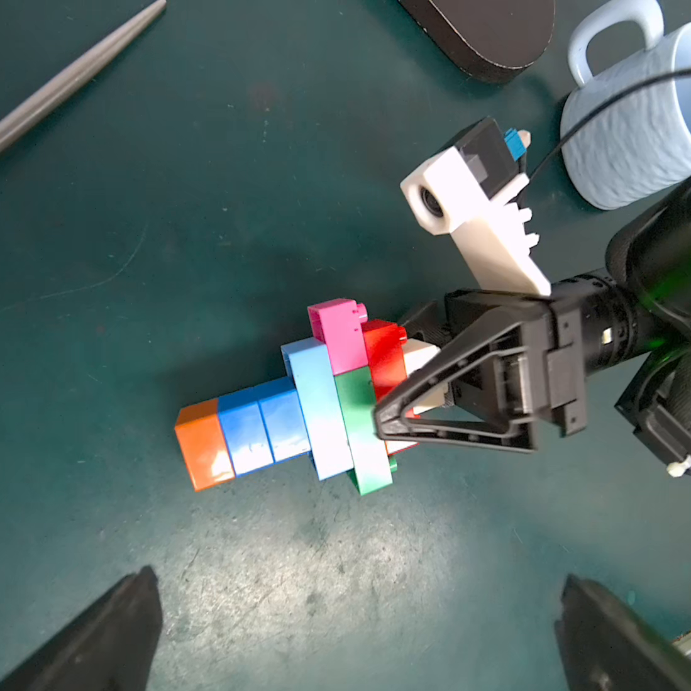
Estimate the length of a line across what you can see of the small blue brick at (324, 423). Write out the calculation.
True size ~ 6.6 cm
Opposite edges: (301, 340), (339, 473)
Size in the image = sqrt((339 - 301)**2 + (473 - 340)**2) = 138 px
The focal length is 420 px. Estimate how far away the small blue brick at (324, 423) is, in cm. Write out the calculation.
Depth = focal length * true size / size in the image = 420 * 6.6 / 138 = 20.1 cm
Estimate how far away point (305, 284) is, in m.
0.25
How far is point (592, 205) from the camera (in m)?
0.35
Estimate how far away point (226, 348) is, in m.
0.23
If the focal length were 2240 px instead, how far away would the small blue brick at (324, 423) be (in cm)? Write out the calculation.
Depth = focal length * true size / size in the image = 2240 * 6.6 / 138 = 107.1 cm
